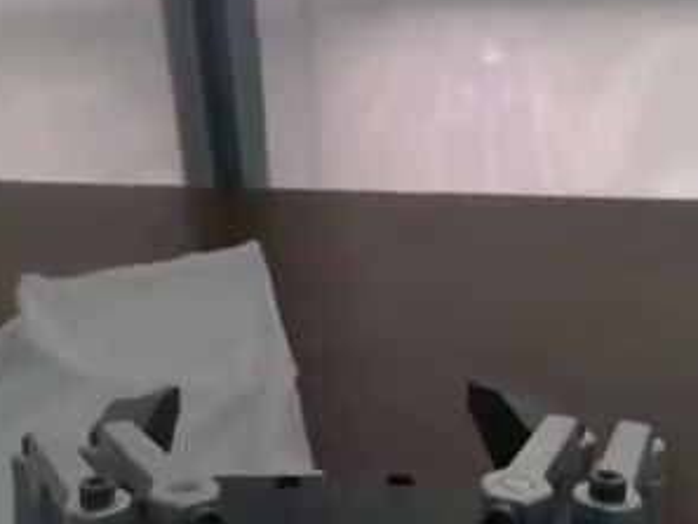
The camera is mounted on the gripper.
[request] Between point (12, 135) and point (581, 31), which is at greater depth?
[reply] Point (12, 135).
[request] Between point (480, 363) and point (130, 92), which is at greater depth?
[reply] Point (130, 92).
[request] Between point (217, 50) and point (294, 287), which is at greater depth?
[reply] Point (217, 50).
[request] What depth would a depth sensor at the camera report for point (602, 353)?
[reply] 443 millimetres.
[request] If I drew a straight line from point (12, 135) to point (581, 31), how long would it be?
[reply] 579 millimetres.
